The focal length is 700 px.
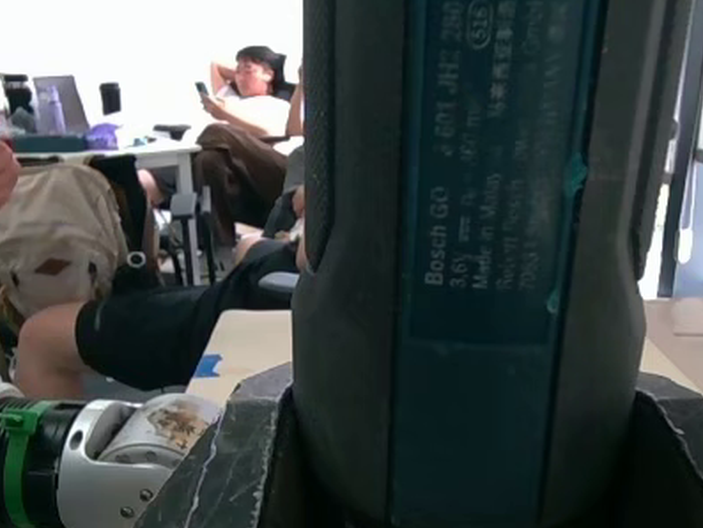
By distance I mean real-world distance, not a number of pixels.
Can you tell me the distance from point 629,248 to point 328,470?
3.8 centimetres

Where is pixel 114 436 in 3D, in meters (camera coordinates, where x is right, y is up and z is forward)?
(-0.106, -0.077, 0.312)

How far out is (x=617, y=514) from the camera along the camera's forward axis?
78 mm

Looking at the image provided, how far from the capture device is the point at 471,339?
0.203 feet

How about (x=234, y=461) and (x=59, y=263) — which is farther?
(x=59, y=263)

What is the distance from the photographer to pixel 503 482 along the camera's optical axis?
6.6cm

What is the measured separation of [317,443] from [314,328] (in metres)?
0.01

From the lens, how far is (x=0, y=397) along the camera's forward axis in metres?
0.33

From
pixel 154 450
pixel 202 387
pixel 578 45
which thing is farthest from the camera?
pixel 202 387

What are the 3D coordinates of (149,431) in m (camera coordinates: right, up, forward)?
(-0.087, -0.072, 0.302)

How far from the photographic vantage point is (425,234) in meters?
0.06

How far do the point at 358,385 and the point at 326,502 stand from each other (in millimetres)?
17

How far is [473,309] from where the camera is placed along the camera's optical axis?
61 mm

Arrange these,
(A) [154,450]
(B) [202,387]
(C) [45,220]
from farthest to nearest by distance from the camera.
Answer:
(C) [45,220], (B) [202,387], (A) [154,450]

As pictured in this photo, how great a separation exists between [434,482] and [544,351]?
0.68 inches

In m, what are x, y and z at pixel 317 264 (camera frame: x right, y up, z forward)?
(-0.003, 0.000, 0.069)

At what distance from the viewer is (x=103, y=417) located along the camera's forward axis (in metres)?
0.31

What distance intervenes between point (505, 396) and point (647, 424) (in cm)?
2.0

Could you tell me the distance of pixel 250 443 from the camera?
6.9 centimetres

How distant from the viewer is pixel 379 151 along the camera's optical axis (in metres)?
0.06

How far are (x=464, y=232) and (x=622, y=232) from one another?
0.01 m

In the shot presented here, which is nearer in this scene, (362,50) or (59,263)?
(362,50)

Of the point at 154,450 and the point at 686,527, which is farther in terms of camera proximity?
the point at 154,450
